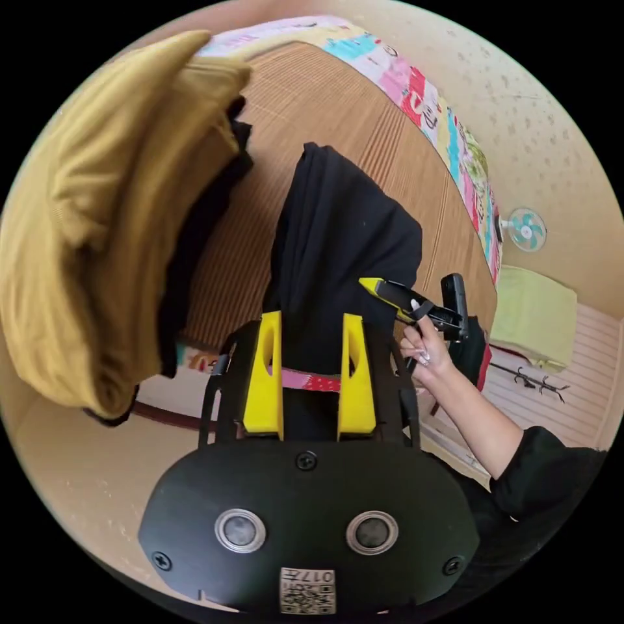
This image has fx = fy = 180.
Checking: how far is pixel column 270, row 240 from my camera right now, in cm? Pixel column 270, row 240 sits about 20.3 cm away.
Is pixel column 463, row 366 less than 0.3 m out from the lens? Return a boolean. false
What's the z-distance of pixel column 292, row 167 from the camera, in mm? Approximately 190 mm.
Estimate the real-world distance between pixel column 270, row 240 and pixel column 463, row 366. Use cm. They're about 71.4 cm apart.
